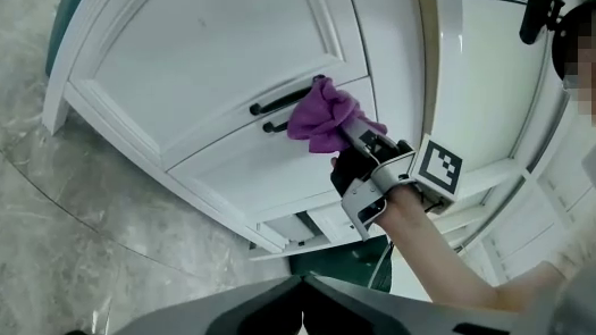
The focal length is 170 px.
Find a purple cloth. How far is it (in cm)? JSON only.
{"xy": [326, 108], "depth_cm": 22.2}
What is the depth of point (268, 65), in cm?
20.0
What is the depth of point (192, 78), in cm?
19.7
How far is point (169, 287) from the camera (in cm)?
40.6
